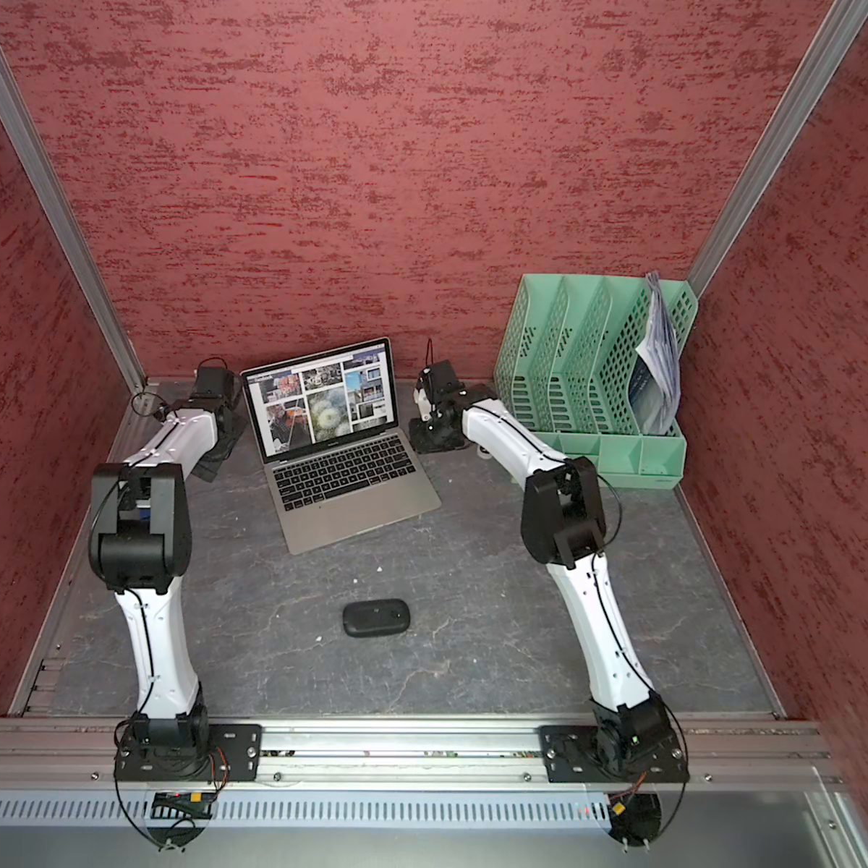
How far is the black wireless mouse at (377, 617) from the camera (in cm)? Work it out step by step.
Actual size ≈ 11.3 cm
Endpoints: (343, 617), (411, 617)
Size in pixels = 411 − 343 = 68 px
Focal length ≈ 520 px
Depth = focal length × actual size ÷ size in pixels = 520 × 11.3 ÷ 68 = 86.4 cm
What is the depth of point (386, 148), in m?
0.86
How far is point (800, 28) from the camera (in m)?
0.74
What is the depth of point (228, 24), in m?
0.73
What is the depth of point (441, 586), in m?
0.92
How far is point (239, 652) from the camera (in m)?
0.85
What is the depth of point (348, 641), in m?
0.85
